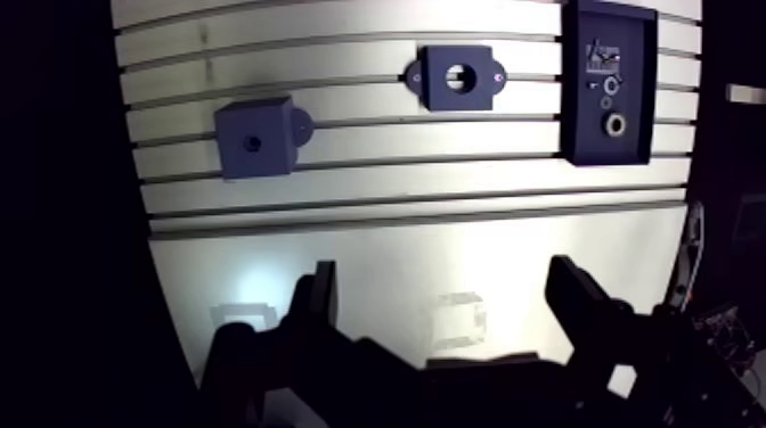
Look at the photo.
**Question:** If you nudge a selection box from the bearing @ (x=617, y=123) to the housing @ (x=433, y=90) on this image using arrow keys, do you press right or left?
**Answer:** Left.

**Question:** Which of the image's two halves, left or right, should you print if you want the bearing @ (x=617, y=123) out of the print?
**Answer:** Left.

